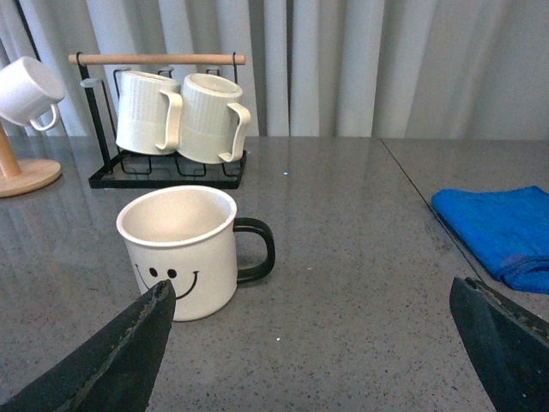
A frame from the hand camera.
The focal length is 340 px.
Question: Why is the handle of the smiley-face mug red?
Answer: It isn't red; it's black.

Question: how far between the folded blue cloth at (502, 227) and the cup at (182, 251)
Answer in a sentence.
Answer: The direct distance between the folded blue cloth at (502, 227) and the cup at (182, 251) works out to 13.7 in.

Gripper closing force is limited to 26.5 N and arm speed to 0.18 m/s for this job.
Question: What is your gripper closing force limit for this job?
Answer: 26.5 N

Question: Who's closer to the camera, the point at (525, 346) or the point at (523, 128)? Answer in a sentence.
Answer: Checking the point at (525, 346) against the point at (523, 128), the one with less depth is the point at (525, 346).

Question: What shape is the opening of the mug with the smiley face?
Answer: Its opening is round.

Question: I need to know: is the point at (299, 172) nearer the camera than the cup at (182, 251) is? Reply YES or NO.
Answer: NO

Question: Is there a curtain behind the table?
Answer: Yes, there is.

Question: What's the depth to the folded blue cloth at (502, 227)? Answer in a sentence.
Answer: Relative to the camera, the folded blue cloth at (502, 227) sits at a depth of 14.9 in.

